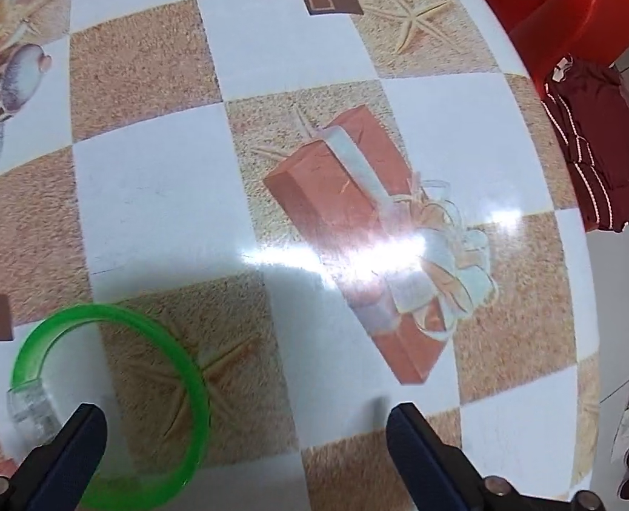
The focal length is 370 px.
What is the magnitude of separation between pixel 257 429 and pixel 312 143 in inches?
4.15

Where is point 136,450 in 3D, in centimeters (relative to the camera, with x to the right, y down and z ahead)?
(-6.4, 7.1, 11.1)

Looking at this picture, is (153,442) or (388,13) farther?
(388,13)

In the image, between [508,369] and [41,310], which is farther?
[508,369]

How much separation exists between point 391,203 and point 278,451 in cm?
9.9

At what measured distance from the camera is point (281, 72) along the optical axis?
138 mm

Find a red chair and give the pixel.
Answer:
(583, 15)

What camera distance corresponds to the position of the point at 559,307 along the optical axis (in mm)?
137

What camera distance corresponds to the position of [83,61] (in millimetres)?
127

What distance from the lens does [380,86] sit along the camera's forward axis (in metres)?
0.142

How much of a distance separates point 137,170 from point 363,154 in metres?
0.084

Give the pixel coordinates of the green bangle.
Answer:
(189, 379)

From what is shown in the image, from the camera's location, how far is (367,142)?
0.452 ft

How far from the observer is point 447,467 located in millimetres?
77

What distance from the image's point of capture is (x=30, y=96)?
0.396 ft

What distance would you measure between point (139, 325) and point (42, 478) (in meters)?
0.067

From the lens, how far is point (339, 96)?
139mm

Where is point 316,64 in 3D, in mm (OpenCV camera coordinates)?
(4, -79, 140)

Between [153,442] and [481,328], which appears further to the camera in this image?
[481,328]
